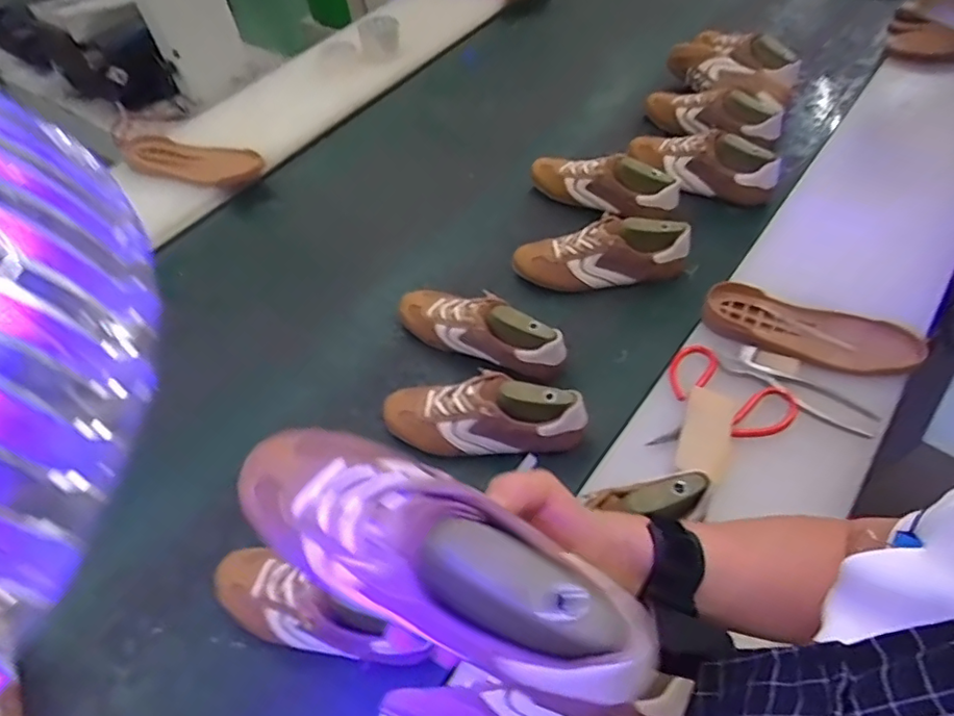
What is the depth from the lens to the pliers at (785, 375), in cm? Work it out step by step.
Edges: (717, 349), (873, 433)
Physical size across the line of sight ≈ 21.4 cm
Size in pixels = √((873 − 717)² + (433 − 349)²) = 177 px
Focal length ≈ 590 px
Depth = focal length × physical size / size in pixels = 590 × 21.4 / 177 = 71.3 cm
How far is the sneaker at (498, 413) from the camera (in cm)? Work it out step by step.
Edges: (382, 416), (587, 409)
Physical size across the line of sight ≈ 26.5 cm
Size in pixels = √((587 − 382)² + (416 − 409)²) = 205 px
Depth = focal length × physical size / size in pixels = 590 × 26.5 / 205 = 76.3 cm
